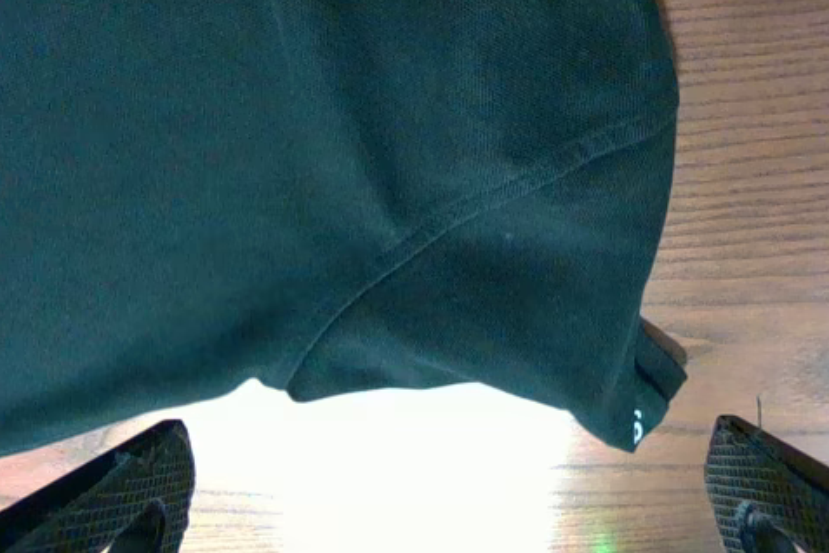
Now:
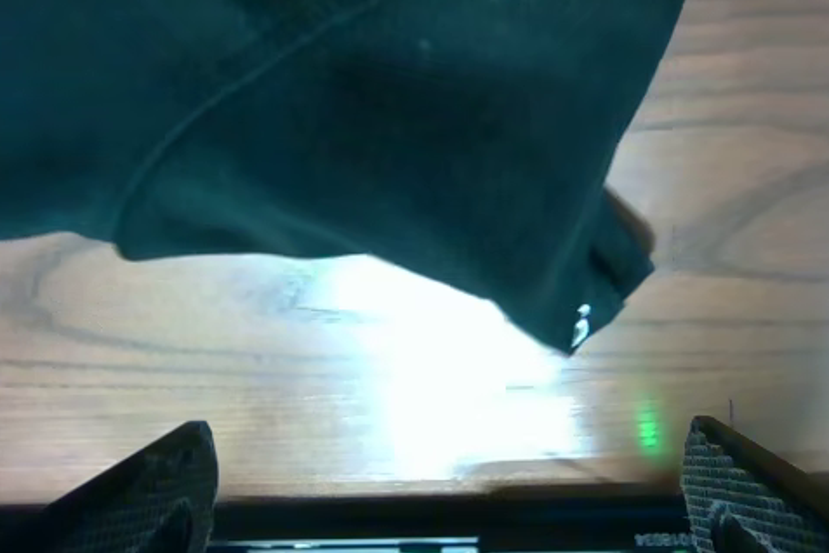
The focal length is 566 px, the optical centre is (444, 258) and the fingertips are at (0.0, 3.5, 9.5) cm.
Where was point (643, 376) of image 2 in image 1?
[609, 513]
